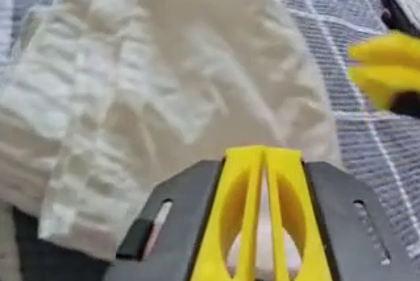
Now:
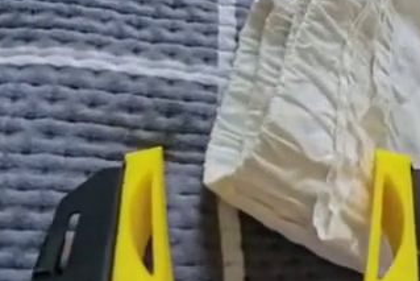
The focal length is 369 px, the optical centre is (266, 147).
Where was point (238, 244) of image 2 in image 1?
[12, 237]
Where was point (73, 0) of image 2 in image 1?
out of view
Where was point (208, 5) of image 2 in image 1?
out of view
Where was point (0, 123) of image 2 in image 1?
out of view
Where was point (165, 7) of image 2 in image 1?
out of view
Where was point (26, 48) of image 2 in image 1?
out of view
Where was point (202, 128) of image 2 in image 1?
out of view
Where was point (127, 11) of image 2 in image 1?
out of view
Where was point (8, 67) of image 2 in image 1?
out of view
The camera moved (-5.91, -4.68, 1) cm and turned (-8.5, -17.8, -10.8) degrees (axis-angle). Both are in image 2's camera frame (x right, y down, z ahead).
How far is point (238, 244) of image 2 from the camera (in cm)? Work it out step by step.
Same point in image 1: (12, 237)
Lens distortion: too large to triangulate
Depth by eye ≈ 16.7 cm
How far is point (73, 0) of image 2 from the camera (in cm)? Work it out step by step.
Same point in image 1: out of view, so can't triangulate
Depth by eye ≈ 16.5 cm
